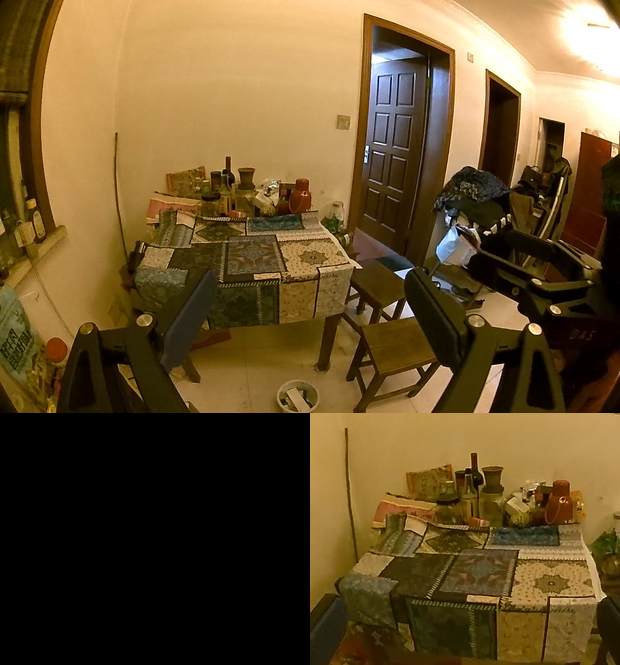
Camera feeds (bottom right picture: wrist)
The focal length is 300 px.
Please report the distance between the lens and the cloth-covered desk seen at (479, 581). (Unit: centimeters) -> 81.2 centimeters
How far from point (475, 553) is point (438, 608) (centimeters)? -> 26.4 centimeters
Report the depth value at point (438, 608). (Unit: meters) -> 0.760 meters
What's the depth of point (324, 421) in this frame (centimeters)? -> 124.9 centimeters
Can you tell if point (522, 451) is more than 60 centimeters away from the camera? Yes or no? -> yes
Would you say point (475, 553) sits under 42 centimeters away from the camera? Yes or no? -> no
